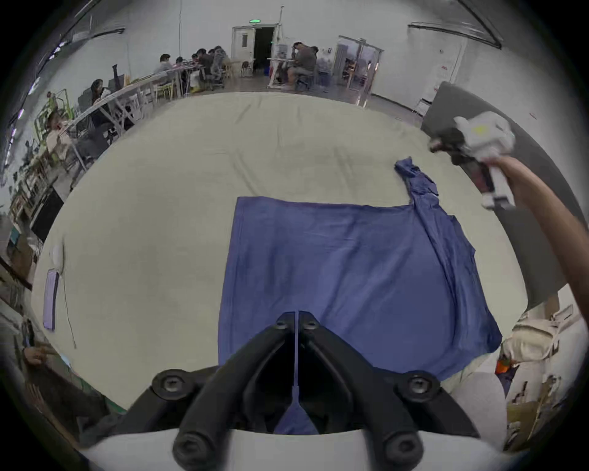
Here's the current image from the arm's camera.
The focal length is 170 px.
Distance of the surface at [414, 191] relative to the surface at [254, 142]?
47.3 cm
Distance of the surface at [309, 133] relative to the surface at [175, 104]?
99.9 cm
Distance of the surface at [263, 205] relative to the surface at [418, 163]?
63.9 cm
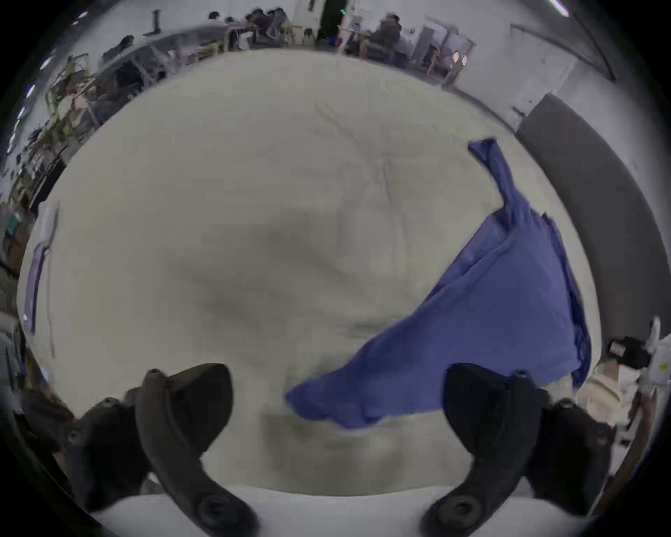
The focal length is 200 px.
Distance of the surface at [179, 149] relative to the surface at [276, 203]?
19.5 cm
Distance of the surface at [304, 222] relative to the surface at [329, 216]?
2.5 cm
Distance of the surface at [274, 203] relative to the surface at [304, 222]?
3.7 cm
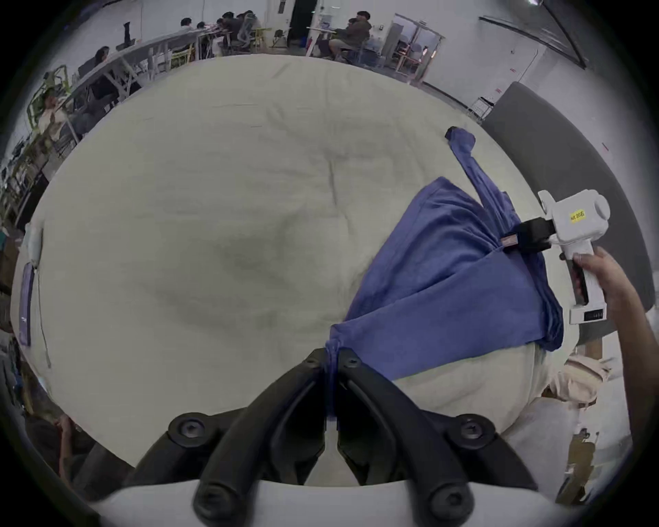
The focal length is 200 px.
Distance of the surface at [167, 212] relative to the surface at [159, 216]?
1.1 cm
Distance of the surface at [304, 131] relative to the surface at [210, 179]?
16.7 cm
Distance of the surface at [291, 124] relative to the surface at [281, 209]?
18.9 cm
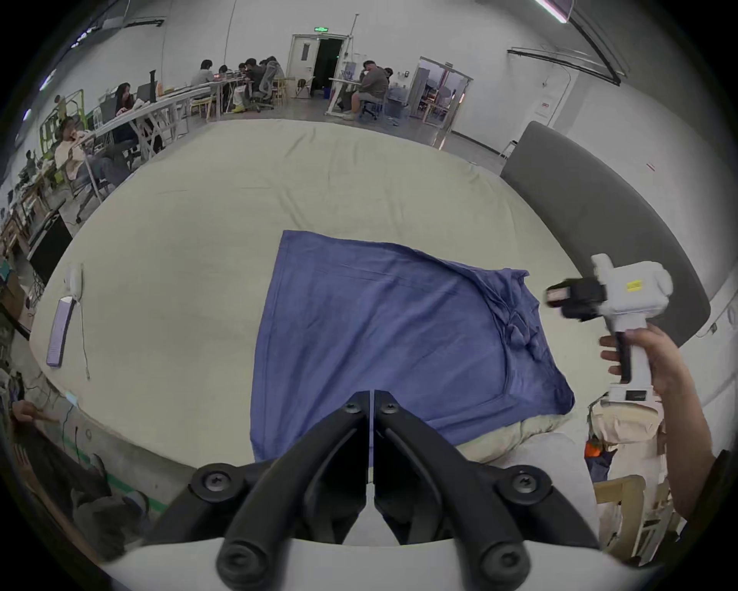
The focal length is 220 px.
Distance of the surface at [518, 306] relative to the surface at [503, 271]?
9.6 cm
Distance of the surface at [376, 317] relative to the surface at [428, 337]?
8.8 cm
Distance of the surface at [248, 138] relative to the surface at [374, 248]?
80.7 cm
